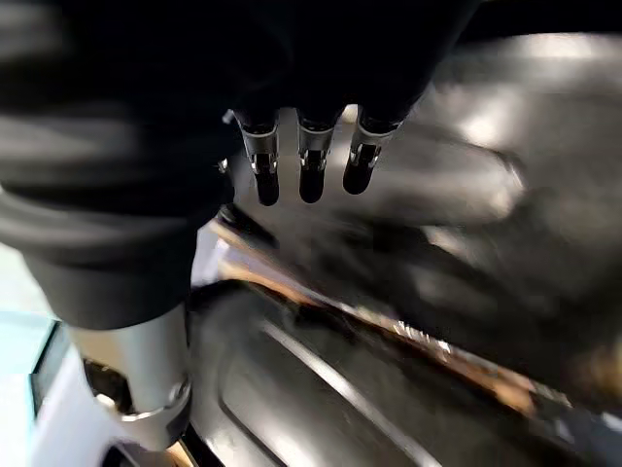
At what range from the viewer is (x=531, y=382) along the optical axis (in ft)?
0.496

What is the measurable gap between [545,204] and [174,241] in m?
0.174

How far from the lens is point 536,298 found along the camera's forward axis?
0.500 feet

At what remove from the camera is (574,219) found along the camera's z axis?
0.477 ft

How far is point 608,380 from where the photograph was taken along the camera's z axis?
13.1 centimetres

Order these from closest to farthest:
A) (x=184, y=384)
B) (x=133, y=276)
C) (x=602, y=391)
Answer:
(x=133, y=276), (x=184, y=384), (x=602, y=391)

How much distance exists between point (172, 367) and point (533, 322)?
16.6 centimetres

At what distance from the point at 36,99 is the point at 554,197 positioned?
0.643 ft

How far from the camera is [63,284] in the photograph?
0.221 feet

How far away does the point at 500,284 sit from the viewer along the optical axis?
0.530 feet

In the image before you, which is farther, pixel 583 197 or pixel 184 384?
pixel 583 197

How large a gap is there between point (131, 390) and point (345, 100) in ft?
0.314

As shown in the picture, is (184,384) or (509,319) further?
(509,319)

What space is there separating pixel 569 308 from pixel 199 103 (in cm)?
17.9

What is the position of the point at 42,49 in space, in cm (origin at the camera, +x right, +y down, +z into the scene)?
(-3.4, -2.6, 4.0)

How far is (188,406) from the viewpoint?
0.338 ft

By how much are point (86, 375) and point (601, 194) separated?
21.2 cm

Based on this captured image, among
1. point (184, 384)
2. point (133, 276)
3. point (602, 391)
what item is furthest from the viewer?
point (602, 391)

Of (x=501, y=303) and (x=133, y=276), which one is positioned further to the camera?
(x=501, y=303)

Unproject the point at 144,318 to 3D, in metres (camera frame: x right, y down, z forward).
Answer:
(-0.037, 0.017, 0.076)

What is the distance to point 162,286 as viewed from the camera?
7.3 cm

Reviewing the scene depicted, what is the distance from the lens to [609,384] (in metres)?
0.131

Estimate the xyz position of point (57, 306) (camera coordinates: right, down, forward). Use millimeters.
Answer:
(-56, 14, 72)
